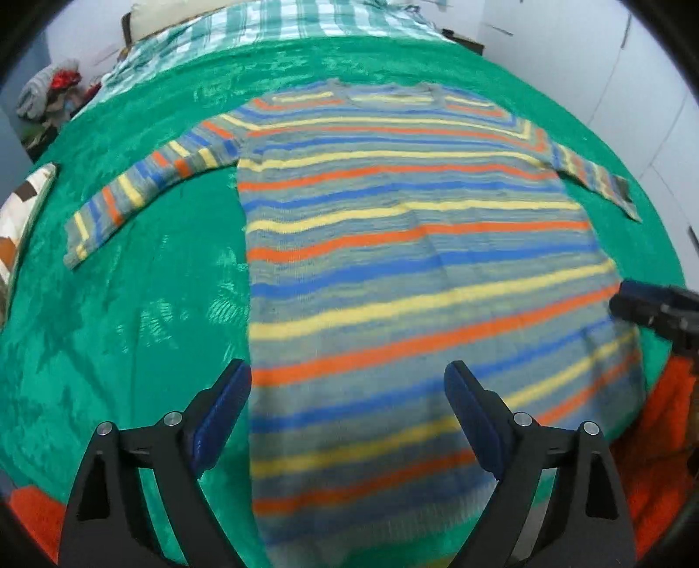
### Estimate the real-world distance between the spot at pixel (533,244) and the spot at pixel (353,80).
0.383 m

### Estimate the real-world distance between the spot at pixel (323,201) and the spot at pixel (549,381).
0.239 m

### Estimate the real-world distance between the spot at pixel (400,440) and the spot at pixel (167,209).
0.272 m

### Between the spot at pixel (533,244) and the spot at pixel (400,440), which is further from where the shot was taken?
the spot at pixel (533,244)

